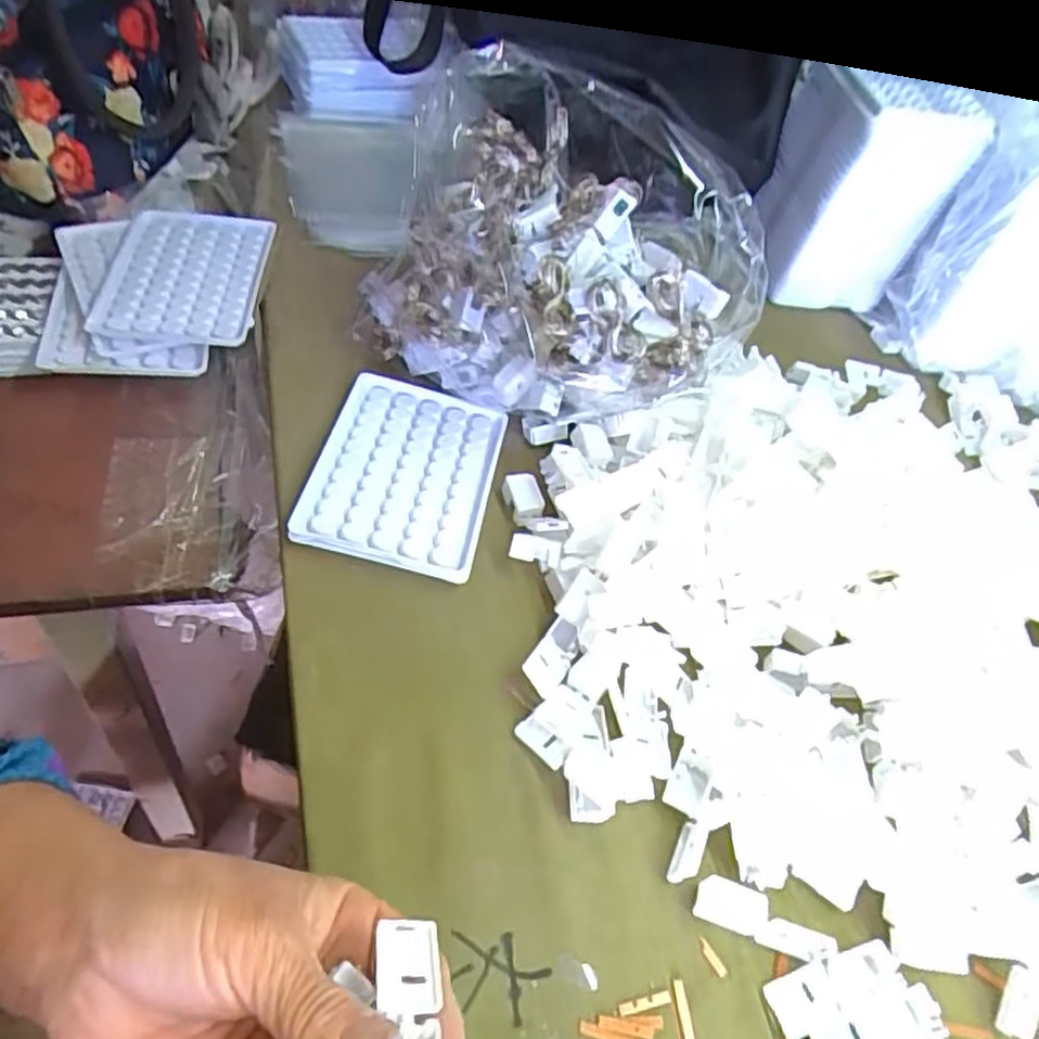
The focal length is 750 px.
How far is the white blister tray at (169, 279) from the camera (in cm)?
48.7
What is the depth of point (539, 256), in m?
0.388
